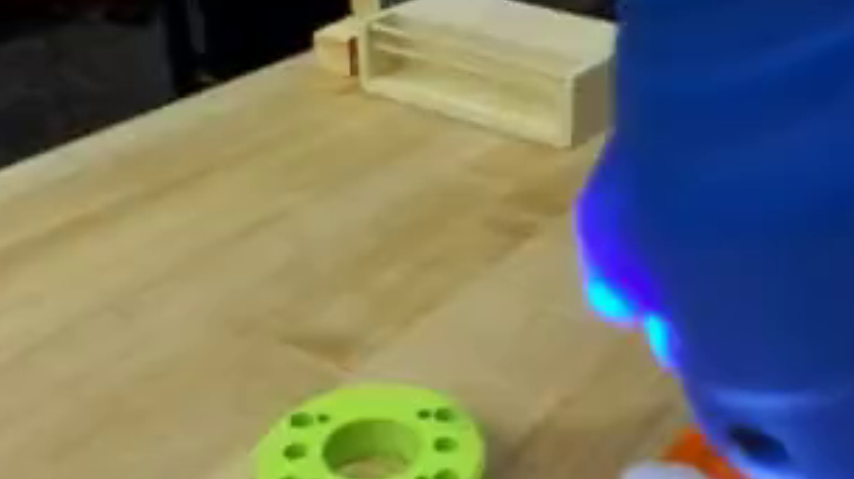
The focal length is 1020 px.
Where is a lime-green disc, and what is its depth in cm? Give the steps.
Pixel: (368, 460)
Edges: (256, 474), (483, 474)
Apparent size = 483 - 256 = 227 px
Physical size: about 8.4 cm
Depth = focal length * physical size / apparent size = 1020 * 8.4 / 227 = 37.7 cm
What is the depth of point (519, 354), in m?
0.484
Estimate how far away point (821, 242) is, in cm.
10.2
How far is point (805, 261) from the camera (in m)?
0.104
